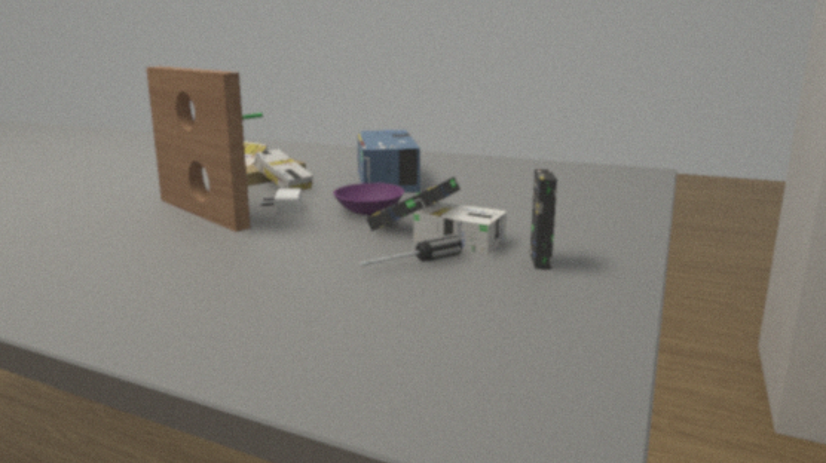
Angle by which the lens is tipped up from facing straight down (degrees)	71
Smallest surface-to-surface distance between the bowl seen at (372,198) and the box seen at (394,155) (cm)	3.2
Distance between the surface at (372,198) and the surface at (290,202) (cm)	10.9
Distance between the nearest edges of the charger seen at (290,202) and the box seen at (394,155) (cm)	9.2
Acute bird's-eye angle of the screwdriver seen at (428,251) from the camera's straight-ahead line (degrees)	59
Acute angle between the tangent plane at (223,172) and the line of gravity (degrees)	0
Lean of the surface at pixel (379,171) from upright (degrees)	0
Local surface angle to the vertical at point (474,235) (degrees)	0
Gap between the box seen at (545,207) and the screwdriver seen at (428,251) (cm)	6.7
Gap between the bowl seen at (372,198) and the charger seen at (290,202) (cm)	4.3
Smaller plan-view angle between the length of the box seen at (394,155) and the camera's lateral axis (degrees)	82
